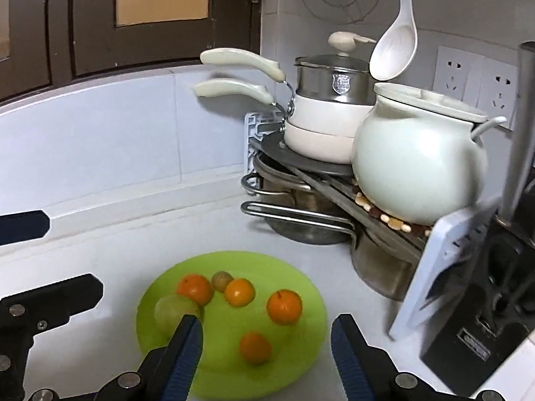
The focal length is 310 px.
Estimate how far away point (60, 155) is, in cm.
41.6
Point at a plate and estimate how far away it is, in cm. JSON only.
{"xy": [225, 378], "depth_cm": 28.1}
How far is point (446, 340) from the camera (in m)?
0.274
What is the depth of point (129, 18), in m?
0.404
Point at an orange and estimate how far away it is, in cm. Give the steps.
Position in the image: (283, 308)
Edge pixels: (266, 307), (302, 307)
Span in the image = 302 − 266 = 36 px
Physical span ≈ 4.0 cm
Depth = focal length × physical span ÷ span in the image = 310 × 4.0 ÷ 36 = 34.4 cm
